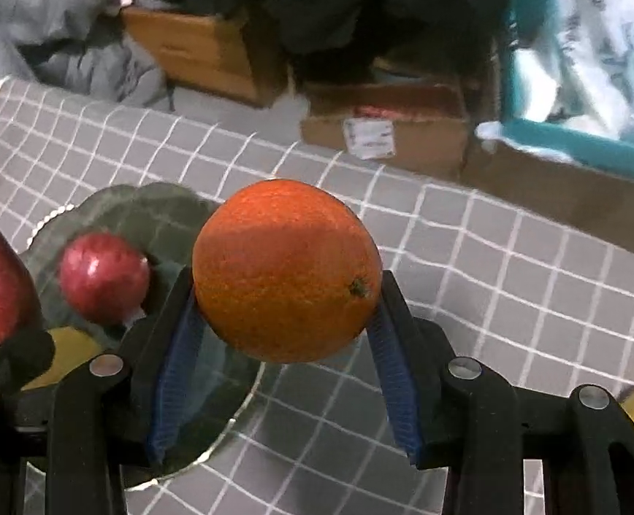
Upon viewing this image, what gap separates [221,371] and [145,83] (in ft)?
2.56

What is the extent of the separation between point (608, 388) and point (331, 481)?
20.7 centimetres

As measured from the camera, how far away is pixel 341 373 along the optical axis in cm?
28.8

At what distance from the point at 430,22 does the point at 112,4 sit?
0.68m

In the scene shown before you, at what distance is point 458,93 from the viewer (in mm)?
682

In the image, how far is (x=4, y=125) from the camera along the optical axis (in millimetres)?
447

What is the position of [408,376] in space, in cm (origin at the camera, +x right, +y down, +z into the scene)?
(1.7, 2.3, 8.2)

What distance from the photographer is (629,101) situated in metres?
0.41

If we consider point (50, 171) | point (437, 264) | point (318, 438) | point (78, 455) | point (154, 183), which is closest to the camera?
point (78, 455)

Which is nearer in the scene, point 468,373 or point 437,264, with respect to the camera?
point 468,373

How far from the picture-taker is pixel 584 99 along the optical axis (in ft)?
1.40

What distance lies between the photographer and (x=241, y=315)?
95 mm

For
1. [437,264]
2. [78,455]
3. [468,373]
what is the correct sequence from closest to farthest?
[78,455] → [468,373] → [437,264]

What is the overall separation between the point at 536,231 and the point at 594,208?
0.24 meters

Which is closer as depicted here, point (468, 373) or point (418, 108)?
point (468, 373)

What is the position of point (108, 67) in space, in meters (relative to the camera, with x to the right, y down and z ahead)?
(-0.431, -0.379, 0.795)

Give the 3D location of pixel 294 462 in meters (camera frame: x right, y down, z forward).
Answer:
(-0.012, 0.130, 0.261)

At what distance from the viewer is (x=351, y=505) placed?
25.1cm

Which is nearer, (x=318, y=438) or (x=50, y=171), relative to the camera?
(x=318, y=438)

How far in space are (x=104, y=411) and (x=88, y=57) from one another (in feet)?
2.99

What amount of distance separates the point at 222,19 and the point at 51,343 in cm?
75.3

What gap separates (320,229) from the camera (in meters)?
0.10

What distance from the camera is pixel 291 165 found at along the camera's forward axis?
372mm
